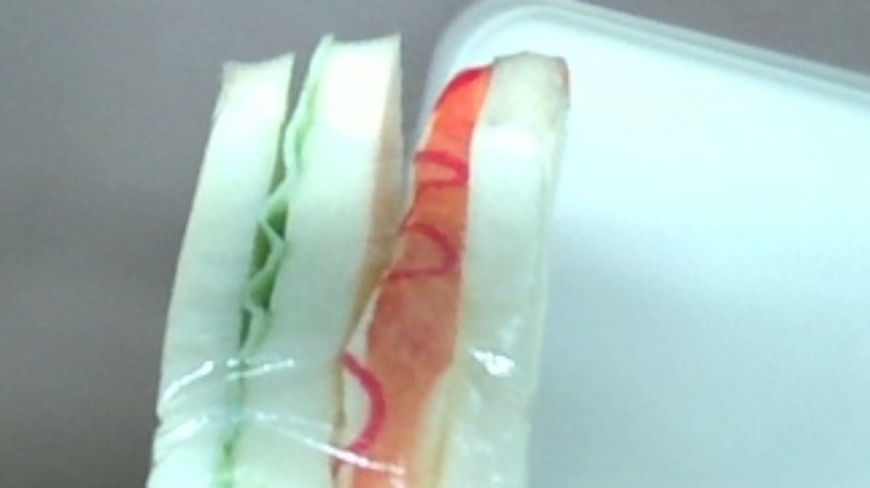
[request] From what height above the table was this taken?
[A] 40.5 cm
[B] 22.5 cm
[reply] [A] 40.5 cm
